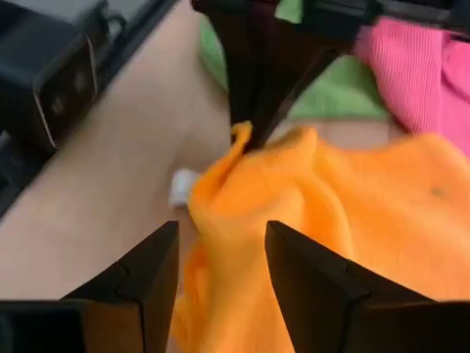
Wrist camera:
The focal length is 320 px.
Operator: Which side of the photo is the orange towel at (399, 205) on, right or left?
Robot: right
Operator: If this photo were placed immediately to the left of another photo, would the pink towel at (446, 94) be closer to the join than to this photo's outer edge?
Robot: yes
